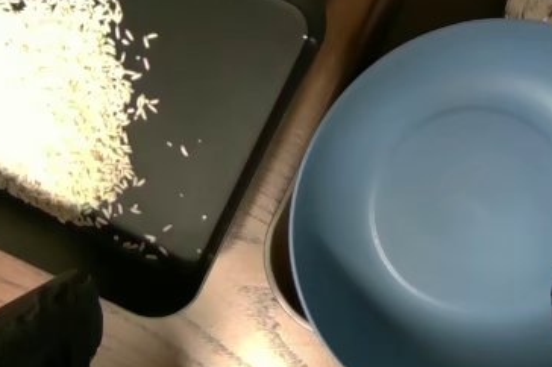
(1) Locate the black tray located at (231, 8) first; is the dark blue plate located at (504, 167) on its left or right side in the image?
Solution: right
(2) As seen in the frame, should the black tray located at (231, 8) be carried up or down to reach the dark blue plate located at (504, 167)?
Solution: down
